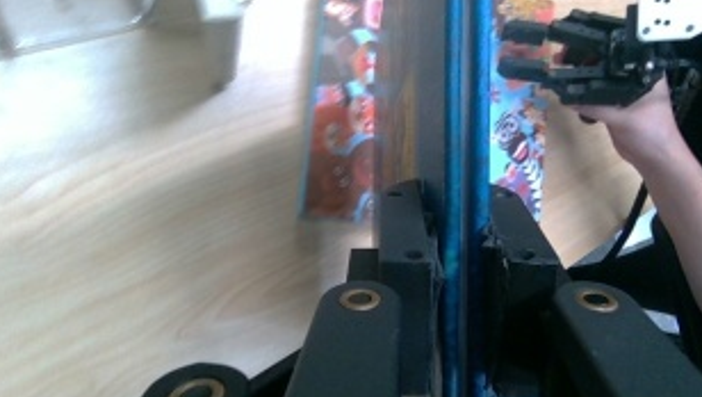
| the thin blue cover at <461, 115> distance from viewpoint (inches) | 3.4 |
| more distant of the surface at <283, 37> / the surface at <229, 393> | surface at <283, 37> |
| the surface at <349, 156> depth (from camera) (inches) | 15.1 |
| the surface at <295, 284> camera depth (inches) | 15.0 |
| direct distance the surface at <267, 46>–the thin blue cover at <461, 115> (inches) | 12.5 |
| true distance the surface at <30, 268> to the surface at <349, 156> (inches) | 8.5 |
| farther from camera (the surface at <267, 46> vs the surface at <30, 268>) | surface at <267, 46> |
